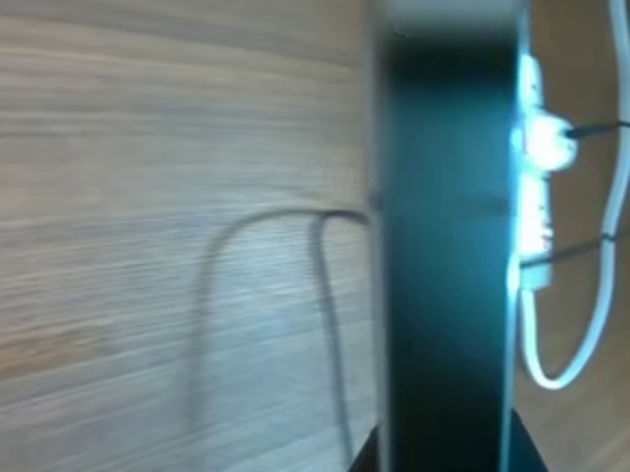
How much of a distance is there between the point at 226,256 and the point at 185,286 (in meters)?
0.030

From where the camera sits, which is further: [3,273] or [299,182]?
[299,182]

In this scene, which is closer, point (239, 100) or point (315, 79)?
point (239, 100)

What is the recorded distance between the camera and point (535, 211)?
1.927 ft

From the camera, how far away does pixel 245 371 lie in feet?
1.360

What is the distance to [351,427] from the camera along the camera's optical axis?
1.542 feet

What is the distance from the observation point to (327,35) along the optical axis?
46.1 centimetres

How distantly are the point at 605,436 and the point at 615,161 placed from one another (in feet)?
1.002

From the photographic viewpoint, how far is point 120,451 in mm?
366

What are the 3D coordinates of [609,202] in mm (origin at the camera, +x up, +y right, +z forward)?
(37, 329, 744)

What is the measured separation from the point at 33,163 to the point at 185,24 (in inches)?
4.34

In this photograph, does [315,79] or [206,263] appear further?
[315,79]

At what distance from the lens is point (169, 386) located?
0.384 metres

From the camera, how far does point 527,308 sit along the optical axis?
613 mm

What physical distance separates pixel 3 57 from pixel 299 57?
0.171 metres

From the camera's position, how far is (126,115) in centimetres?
37.0

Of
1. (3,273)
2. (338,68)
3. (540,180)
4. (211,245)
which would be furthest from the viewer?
(540,180)

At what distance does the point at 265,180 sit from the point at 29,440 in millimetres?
176

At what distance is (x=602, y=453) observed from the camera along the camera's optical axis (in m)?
0.716

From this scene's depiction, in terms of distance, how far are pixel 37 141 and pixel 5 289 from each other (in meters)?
0.066

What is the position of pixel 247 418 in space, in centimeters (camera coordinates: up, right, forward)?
(-10.2, -3.5, 41.5)

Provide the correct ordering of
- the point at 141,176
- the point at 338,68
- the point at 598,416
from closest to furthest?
the point at 141,176, the point at 338,68, the point at 598,416

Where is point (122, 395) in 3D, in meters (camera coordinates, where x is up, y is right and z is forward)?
(-0.076, -0.090, 0.367)
